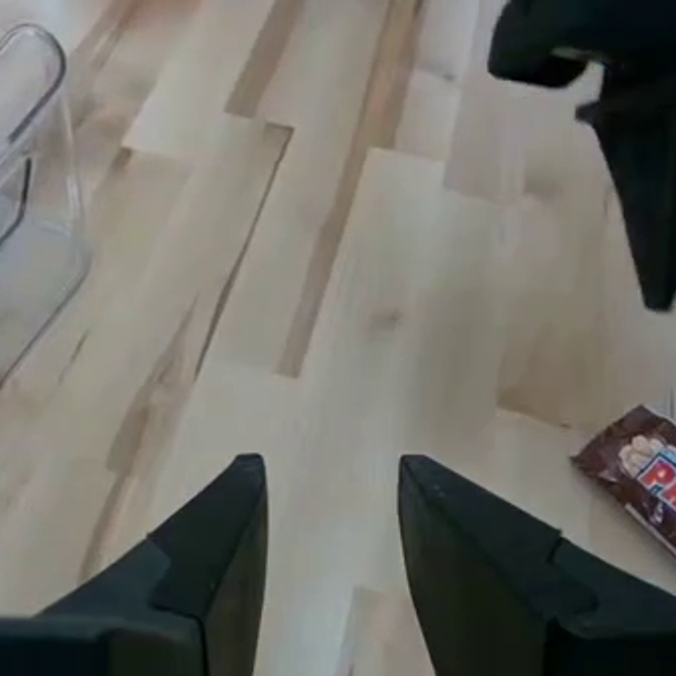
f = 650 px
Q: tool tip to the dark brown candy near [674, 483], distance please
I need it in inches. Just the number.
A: 8.1
